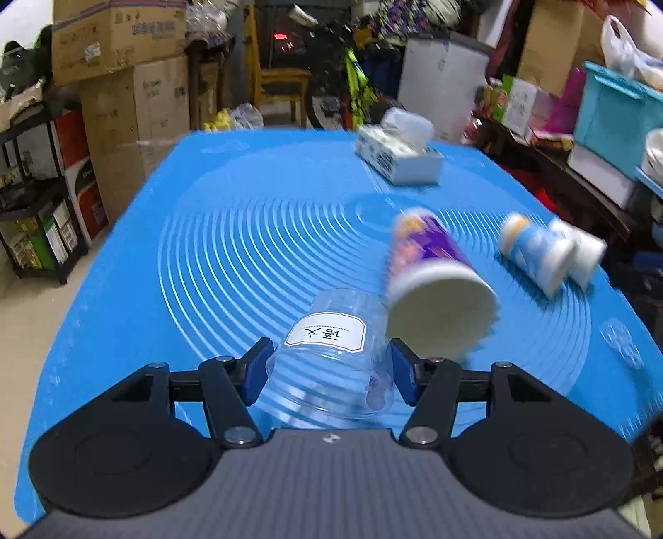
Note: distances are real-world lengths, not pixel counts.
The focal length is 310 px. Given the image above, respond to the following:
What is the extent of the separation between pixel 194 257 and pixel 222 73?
171.8 cm

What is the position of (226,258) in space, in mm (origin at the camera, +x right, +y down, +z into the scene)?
(-98, -11, 278)

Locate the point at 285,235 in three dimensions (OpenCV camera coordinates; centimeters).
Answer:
(-4.7, -3.6, 31.5)

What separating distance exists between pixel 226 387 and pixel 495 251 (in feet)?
1.134

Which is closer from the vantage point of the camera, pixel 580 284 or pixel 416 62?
pixel 580 284

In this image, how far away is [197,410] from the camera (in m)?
0.168

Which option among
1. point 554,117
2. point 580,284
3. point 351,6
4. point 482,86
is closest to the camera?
point 580,284

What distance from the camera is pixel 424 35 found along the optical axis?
1.297 m

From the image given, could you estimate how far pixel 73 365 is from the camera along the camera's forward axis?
0.550 ft

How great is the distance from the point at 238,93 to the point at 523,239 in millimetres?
2107

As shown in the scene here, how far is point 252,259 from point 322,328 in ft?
0.561

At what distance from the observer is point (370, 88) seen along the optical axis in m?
1.044

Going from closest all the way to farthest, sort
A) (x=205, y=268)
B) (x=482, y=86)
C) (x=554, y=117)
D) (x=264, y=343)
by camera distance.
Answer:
(x=264, y=343) < (x=205, y=268) < (x=554, y=117) < (x=482, y=86)

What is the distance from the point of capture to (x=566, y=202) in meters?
0.776

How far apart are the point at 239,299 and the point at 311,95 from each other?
1.726m

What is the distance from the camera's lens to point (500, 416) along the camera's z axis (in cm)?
5.9

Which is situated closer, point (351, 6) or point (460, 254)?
point (460, 254)

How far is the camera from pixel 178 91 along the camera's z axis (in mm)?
901

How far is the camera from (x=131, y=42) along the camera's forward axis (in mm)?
544

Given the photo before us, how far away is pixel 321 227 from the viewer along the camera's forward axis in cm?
33.1

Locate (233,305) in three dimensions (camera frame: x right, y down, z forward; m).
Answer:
(-0.078, 0.028, 0.237)

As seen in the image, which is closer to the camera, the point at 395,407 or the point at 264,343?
the point at 264,343

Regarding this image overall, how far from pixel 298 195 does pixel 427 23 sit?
6.459ft
